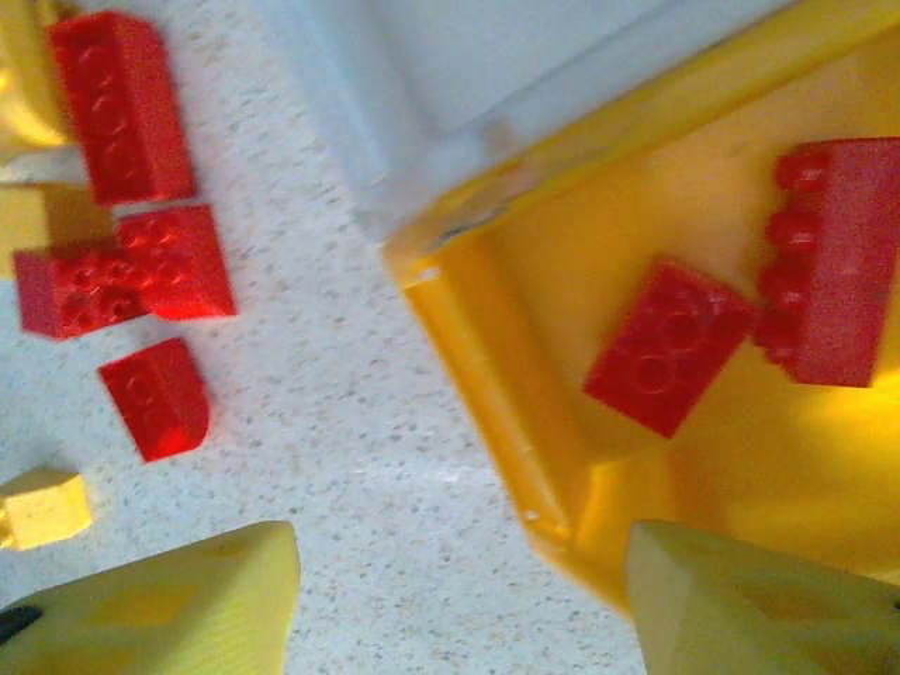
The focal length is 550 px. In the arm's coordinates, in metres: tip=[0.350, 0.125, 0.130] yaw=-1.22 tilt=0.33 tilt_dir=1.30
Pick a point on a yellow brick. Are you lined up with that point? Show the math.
Yellow brick: pixel (42, 508)
Going straight down, the gripper lands at: (542, 359)
Gap right in the image ≈ -0.255 m
Gap up in the image ≈ -0.095 m
Image right, in the arm's axes = (cos(yaw), sin(yaw)) = (cos(-1.22), sin(-1.22)) = (0.344, -0.939)
Image up, in the arm's axes = (-sin(yaw), cos(yaw)) = (0.939, 0.344)
Move = gap right · image right + gap up · image up = -0.255 · (0.344, -0.939) + (-0.095) · (0.939, 0.344) = (-0.177, 0.207) m
New position = tip + move = (0.350, 0.125) + (-0.177, 0.207) = (0.173, 0.332) m
Distance to move = √((-0.177)² + 0.207²) = 0.272 m
Lined up (within 0.02 m)? 0.272 ≥ 0.02, so no
